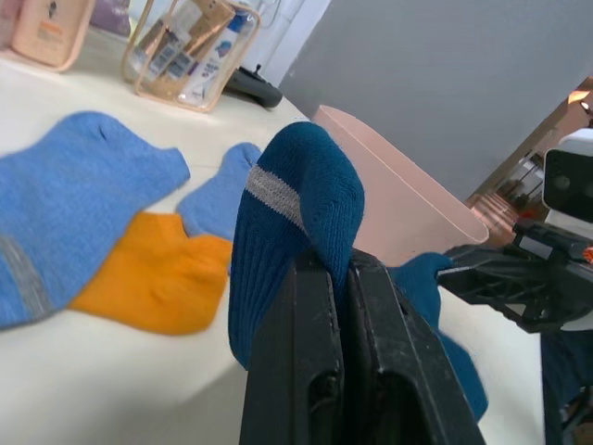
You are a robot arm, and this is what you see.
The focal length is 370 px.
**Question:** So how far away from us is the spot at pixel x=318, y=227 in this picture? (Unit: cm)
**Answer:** ~8.1 cm

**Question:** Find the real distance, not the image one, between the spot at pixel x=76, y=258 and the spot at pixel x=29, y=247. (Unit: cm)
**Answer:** ~2.1 cm

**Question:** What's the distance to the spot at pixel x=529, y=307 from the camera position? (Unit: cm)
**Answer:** ~20.8 cm

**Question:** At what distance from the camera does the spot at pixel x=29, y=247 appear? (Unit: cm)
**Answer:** ~17.1 cm

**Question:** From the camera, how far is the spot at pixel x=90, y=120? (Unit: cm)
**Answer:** ~28.7 cm

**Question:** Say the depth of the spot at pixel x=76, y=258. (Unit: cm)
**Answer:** ~18.6 cm

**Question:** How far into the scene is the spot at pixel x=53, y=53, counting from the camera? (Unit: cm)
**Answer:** ~32.2 cm

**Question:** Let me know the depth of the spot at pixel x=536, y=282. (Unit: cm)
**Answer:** ~19.8 cm

